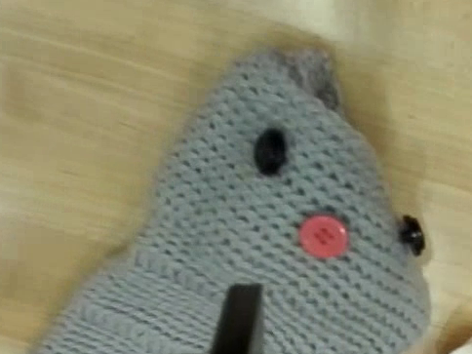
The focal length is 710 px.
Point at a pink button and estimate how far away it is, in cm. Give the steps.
Position in the image: (323, 232)
Opposite edges: (299, 236), (347, 236)
Apparent size = 347 - 299 = 48 px
Actual size: about 1.9 cm
Depth = focal length * actual size / apparent size = 710 * 1.9 / 48 = 28.1 cm
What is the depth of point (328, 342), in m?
0.316
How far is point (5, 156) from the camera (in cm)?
33.9
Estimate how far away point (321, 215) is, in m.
0.275
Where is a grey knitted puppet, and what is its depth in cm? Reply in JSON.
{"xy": [275, 217], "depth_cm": 28.4}
